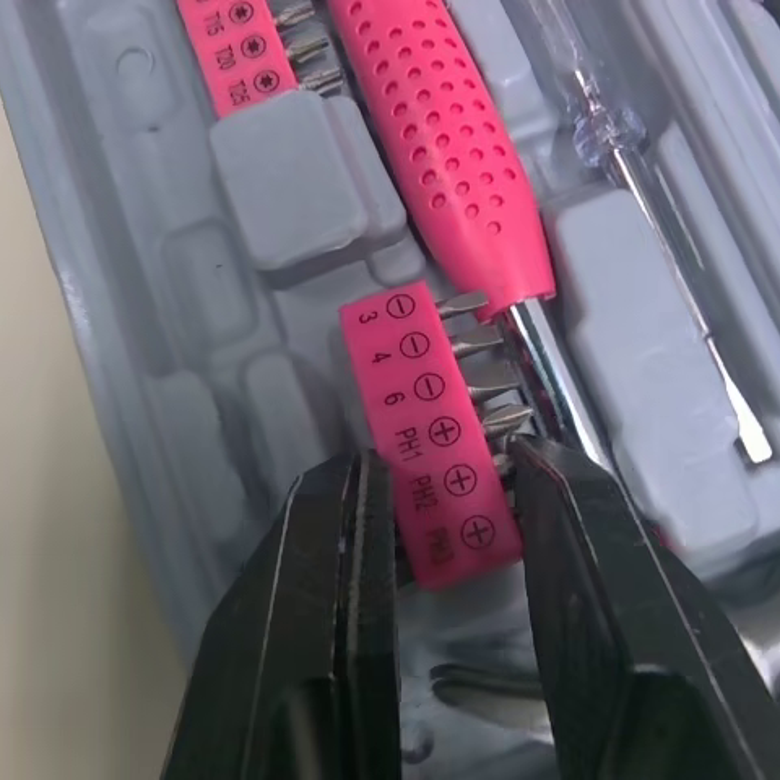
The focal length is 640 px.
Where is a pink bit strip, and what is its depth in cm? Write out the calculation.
Pixel: (408, 376)
Edges: (382, 293), (472, 574)
Size in the image = sqrt((472 - 382)^2 + (574 - 293)^2) = 295 px
True size ≈ 4.4 cm
Distance = focal length * true size / size in the image = 640 * 4.4 / 295 = 9.5 cm
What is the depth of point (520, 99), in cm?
12.1
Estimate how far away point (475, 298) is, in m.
0.11
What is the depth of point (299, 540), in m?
0.07
